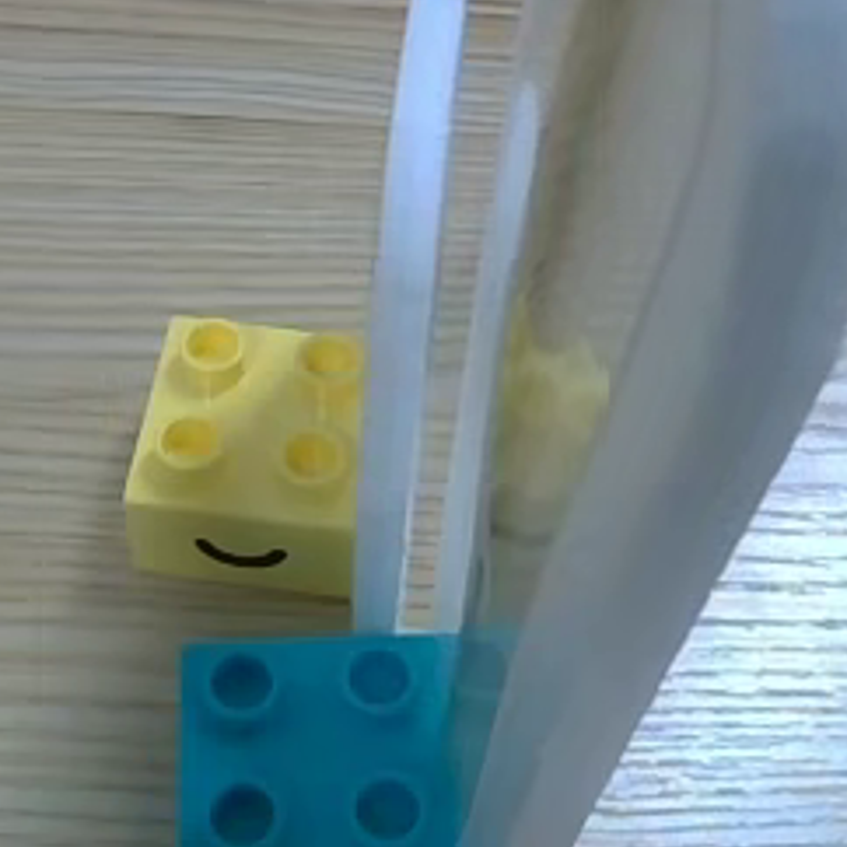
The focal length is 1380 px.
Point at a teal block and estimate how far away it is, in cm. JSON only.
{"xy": [320, 820], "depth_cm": 15.1}
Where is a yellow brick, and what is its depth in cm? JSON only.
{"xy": [243, 470], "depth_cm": 17.7}
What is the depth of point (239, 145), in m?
0.24
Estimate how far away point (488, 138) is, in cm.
24.3
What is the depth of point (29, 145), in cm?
23.7
